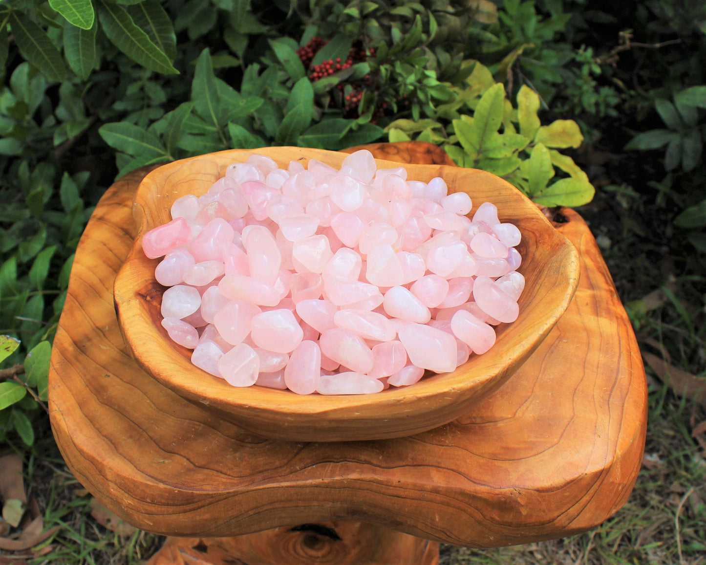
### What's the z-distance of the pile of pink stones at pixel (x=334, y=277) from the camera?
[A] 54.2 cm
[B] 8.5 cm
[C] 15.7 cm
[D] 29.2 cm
A

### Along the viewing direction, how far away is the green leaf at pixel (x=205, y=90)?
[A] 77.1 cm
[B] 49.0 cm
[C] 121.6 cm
A

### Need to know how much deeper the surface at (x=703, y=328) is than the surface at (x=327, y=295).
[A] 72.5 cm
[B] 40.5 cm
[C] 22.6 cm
B

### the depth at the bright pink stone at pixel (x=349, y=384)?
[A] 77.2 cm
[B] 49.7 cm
B

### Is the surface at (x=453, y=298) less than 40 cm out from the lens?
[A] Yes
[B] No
B

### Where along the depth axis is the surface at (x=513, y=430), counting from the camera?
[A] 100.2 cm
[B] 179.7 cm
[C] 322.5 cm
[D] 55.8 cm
D

